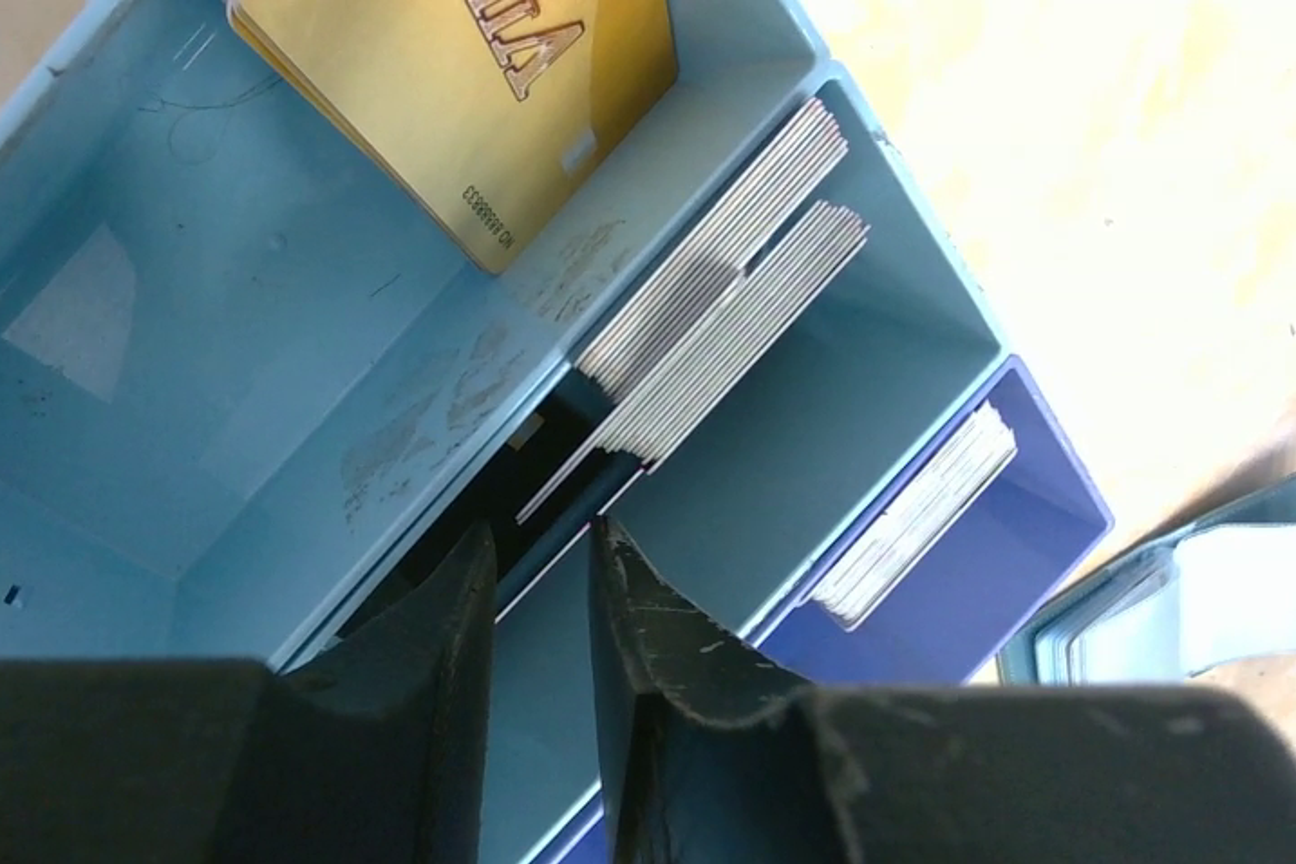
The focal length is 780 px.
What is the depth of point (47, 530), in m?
0.167
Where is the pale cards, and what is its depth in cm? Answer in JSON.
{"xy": [727, 291], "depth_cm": 11.9}
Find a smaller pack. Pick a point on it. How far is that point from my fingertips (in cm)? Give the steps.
Where the fingertips would meet: at (546, 535), depth ~ 14.9 cm
Smaller pack: at (924, 508), depth ~ 16.1 cm
Forward = object depth - fingertip depth = 16.1 - 14.9 = 1.2 cm
Right of the fingertips ~ 7.9 cm
Down from the fingertips ~ -0.4 cm
Total distance = sqrt(forward**2 + right**2 + down**2) = sqrt(1.2**2 + 7.9**2 + (-0.4)**2) = 8.0 cm
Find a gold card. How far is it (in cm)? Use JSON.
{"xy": [472, 91], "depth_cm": 11.4}
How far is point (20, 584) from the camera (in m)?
0.147
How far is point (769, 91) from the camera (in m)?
0.122
